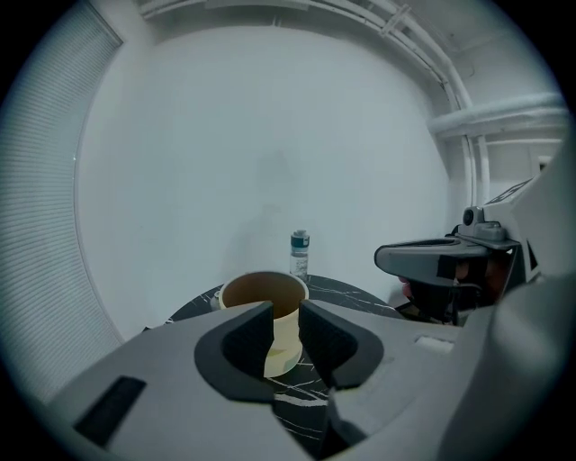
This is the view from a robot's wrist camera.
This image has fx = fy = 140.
Input: In this picture, how far from the camera is the container at (264,291)?
Output: 34.7 centimetres.
Input: In the actual world, the container at (264,291) is how far from the point at (214,250)?
Output: 48.4 centimetres.
Input: distance camera the point at (285,104)
Output: 62.5 centimetres.
Input: Check whether the distance from the camera to the point at (214,250) exceeds 90 centimetres.
Output: Nope.
Input: Which object, the point at (348,292) or the point at (280,174), has more distance to the camera?
Output: The point at (280,174).
Input: Answer this for the image: the point at (321,148) closer to the camera than the point at (207,301)?
Output: Nope.
